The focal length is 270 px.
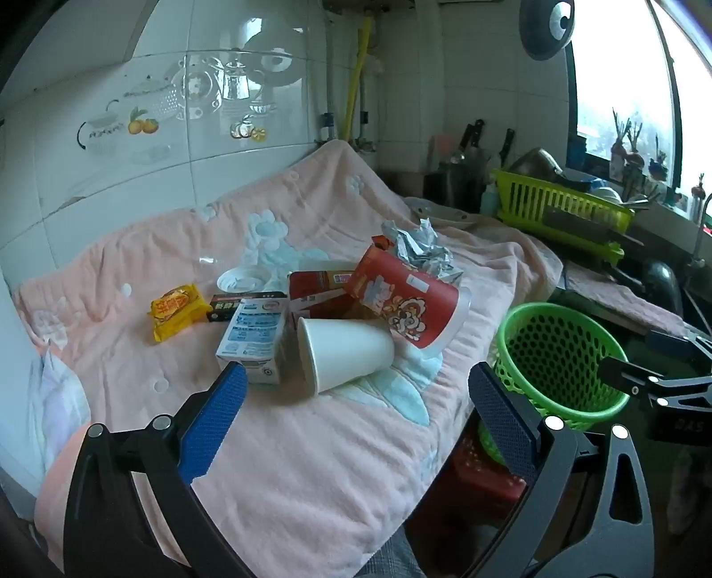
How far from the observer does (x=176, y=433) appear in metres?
0.06

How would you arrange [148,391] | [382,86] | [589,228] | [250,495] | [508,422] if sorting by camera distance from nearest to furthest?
1. [508,422]
2. [250,495]
3. [148,391]
4. [589,228]
5. [382,86]

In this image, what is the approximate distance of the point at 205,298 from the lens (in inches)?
16.06

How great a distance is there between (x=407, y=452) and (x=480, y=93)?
1.09 meters

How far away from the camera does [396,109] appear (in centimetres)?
76.4

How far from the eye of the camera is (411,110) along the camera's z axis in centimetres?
74.1

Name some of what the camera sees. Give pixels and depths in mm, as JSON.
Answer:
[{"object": "yellow wrapper", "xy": [175, 308], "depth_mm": 326}, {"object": "white-blue carton", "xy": [255, 335], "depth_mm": 276}, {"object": "white paper cup", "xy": [345, 354], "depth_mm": 243}, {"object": "green basket", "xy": [561, 355], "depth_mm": 441}, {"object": "red snack tub", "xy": [406, 299], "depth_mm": 258}, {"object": "pink towel", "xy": [285, 427], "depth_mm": 218}]

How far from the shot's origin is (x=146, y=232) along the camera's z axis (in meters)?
0.38

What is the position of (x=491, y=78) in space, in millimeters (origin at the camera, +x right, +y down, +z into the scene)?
(484, -760, 693)

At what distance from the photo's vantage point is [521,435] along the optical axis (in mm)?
64

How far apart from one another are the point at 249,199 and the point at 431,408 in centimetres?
52.5

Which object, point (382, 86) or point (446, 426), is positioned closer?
point (446, 426)

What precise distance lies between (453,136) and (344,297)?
0.91 meters

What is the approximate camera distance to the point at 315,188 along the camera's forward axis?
2.065 feet

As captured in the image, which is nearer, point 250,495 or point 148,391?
point 250,495

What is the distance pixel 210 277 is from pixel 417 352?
15.58 inches

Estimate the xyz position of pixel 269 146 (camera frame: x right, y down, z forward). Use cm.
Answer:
(-20.8, -33.0, 56.0)

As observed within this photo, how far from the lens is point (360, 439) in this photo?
211mm
